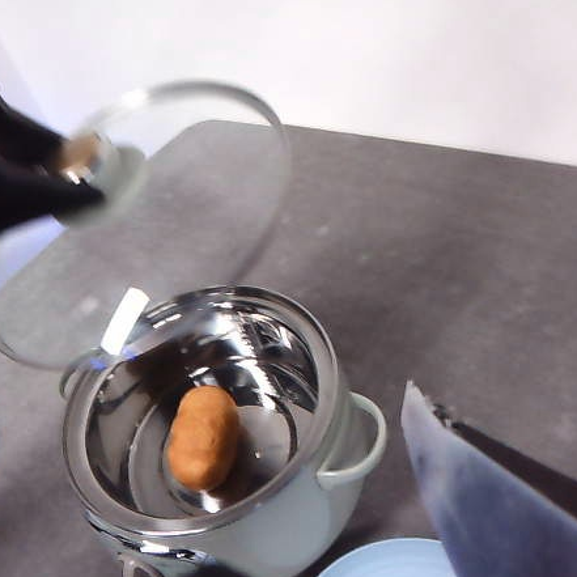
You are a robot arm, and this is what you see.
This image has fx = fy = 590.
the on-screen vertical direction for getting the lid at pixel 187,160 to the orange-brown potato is down
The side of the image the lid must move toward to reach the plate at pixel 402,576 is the right.
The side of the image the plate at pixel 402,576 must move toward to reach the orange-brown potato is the left.
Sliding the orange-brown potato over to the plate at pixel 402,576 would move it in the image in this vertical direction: down.
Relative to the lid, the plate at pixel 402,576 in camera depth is closer.
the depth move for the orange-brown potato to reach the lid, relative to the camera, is farther
